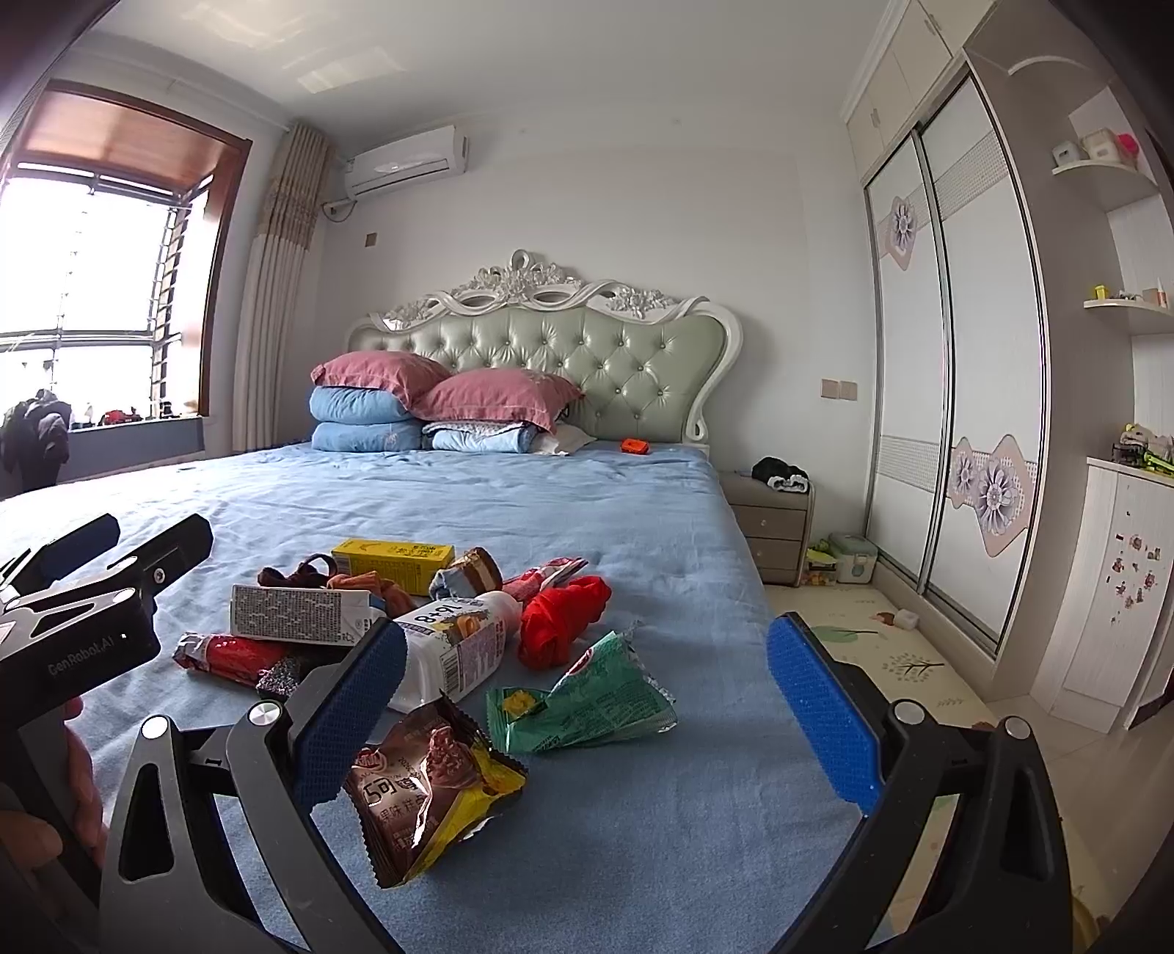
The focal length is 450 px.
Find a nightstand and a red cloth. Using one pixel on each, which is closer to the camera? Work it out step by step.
Nightstand: pixel (772, 518), depth: about 173.3 cm
Red cloth: pixel (556, 614), depth: about 30.3 cm
Compare the depths: 30.3 < 173.3
Closer to the camera: red cloth
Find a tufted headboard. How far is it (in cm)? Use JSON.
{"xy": [646, 356], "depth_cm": 197.1}
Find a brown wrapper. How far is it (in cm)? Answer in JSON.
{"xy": [434, 780], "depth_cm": 15.1}
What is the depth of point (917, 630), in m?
1.275
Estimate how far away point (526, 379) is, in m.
1.723
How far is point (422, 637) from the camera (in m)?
0.222
